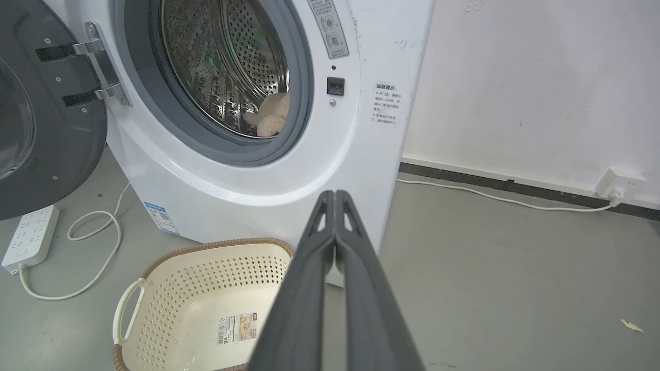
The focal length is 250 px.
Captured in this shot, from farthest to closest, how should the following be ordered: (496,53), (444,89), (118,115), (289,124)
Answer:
(444,89) → (496,53) → (118,115) → (289,124)

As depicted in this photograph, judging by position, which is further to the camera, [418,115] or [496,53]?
[418,115]

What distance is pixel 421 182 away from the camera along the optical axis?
3.023 feet

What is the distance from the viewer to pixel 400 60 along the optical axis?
0.262 m

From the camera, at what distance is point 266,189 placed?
0.480 metres

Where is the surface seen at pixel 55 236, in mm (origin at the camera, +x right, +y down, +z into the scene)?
(-822, 165, 728)

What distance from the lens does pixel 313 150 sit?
1.290ft

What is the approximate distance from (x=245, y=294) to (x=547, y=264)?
785mm

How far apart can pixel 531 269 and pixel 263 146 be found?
0.740 meters

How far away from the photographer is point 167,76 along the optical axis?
0.472 meters

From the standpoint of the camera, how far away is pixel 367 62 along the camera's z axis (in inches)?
10.76

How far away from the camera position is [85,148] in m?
0.445

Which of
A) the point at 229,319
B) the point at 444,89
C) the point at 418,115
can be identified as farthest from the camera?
the point at 418,115

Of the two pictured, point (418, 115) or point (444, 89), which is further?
point (418, 115)

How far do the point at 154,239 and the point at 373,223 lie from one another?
0.660m

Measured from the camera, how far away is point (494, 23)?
616mm

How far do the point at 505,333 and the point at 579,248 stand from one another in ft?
1.299

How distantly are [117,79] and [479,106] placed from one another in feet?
2.884

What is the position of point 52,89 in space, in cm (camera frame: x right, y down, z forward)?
(-43.5, -14.8, 37.8)

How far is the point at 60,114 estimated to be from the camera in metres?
0.400

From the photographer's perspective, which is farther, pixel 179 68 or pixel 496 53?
pixel 496 53

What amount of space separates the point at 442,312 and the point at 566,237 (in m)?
0.488

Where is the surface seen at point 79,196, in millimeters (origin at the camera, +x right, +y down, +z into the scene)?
(-883, 48, 870)
